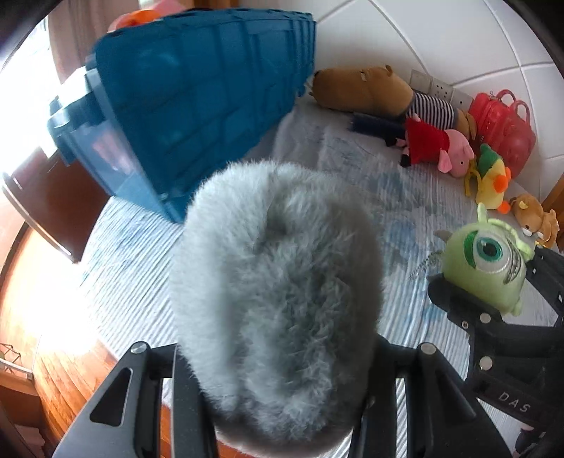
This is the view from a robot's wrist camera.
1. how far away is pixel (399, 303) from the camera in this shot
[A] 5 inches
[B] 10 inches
B
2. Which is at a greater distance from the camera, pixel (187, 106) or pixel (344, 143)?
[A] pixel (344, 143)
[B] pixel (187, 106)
A
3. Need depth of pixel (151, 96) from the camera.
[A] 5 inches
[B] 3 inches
A
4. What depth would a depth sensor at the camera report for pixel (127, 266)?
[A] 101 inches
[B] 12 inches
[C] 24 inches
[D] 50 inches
B
